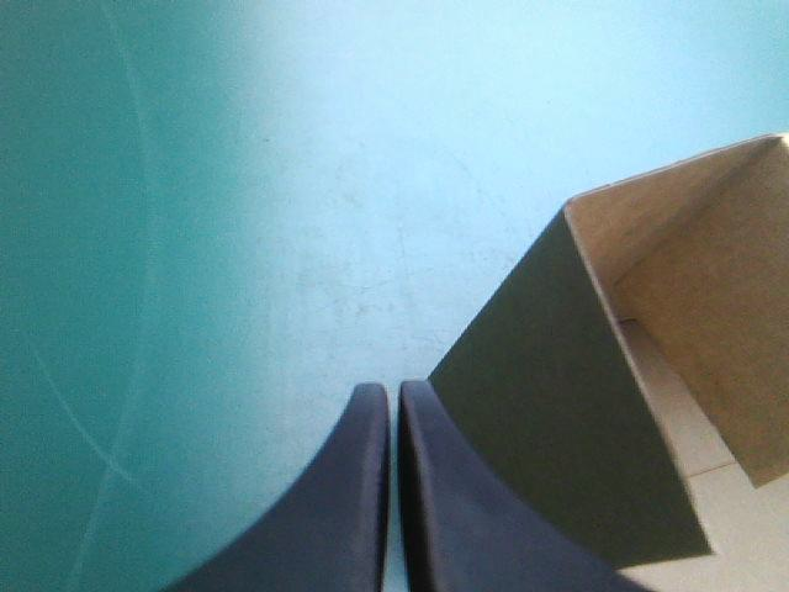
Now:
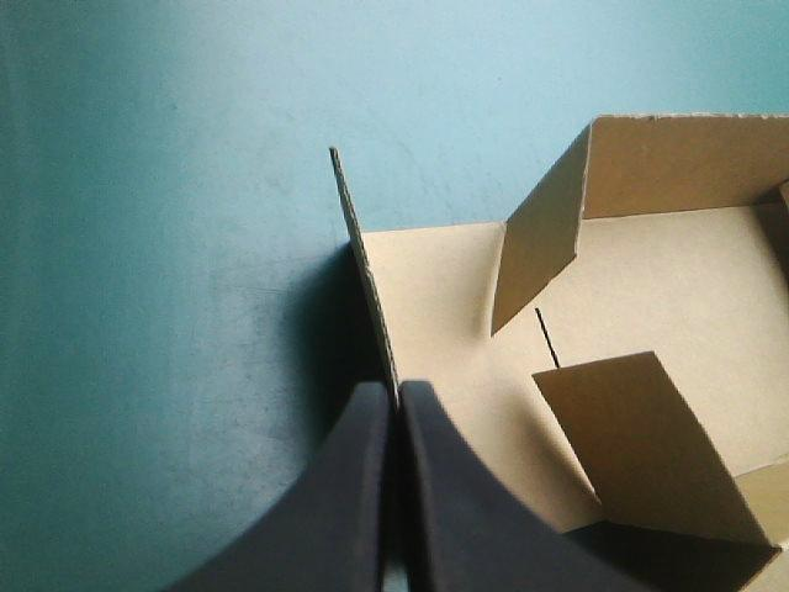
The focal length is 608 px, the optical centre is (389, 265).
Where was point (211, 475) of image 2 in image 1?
[302, 435]
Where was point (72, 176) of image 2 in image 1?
[188, 196]
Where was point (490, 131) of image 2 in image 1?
[540, 148]
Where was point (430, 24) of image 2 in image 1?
[484, 58]
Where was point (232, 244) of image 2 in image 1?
[315, 249]
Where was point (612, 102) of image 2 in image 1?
[657, 118]
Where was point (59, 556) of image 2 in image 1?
[183, 494]
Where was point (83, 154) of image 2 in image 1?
[196, 179]
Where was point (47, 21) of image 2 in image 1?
[166, 75]
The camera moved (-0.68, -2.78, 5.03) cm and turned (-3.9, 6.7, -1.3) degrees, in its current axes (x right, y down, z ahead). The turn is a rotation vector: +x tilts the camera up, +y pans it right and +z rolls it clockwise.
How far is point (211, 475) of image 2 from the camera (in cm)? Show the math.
Match in image 1: (302, 435)
Lens distortion: small
With the camera's turn undone = (302, 435) rotated by (3.9, -6.7, 1.3) degrees = (226, 392)
Shift in y = 392 - 475 = -83 px
Pixels from centre = 392 - 265 = 127 px
Depth = (focal length * move down - pixels from centre * move ahead) / shift = (608 * (-2.78) - 127 * 5.03) / (-83) = (-1690.24 - 638.81) / (-83) = -2329.05 / (-83) = 28.1 cm
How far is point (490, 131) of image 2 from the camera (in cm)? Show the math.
Match in image 1: (540, 148)
Lens distortion: small
With the camera's turn undone = (540, 148) rotated by (3.9, -6.7, 1.3) degrees = (471, 110)
Shift in y = 110 - 131 = -21 px
Pixels from centre = 110 - 265 = -155 px
Depth = (focal length * move down - pixels from centre * move ahead) / shift = (608 * (-2.78) - (-155) * 5.03) / (-21) = (-1690.24 - (-779.65)) / (-21) = -910.59 / (-21) = 43.4 cm
